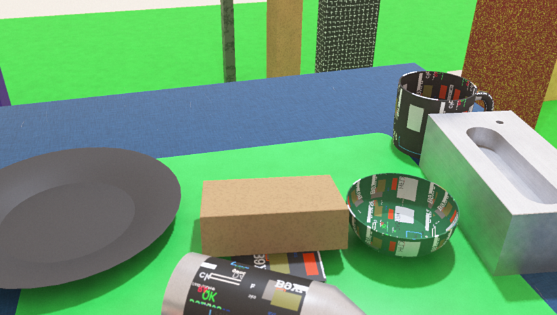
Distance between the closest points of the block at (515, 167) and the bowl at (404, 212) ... 1.5 cm
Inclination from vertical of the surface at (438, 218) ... 36 degrees
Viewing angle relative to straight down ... 59 degrees
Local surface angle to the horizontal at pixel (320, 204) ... 12 degrees
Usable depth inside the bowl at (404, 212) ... 3.4 cm
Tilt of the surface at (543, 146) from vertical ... 90 degrees
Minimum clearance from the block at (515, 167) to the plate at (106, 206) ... 25.1 cm
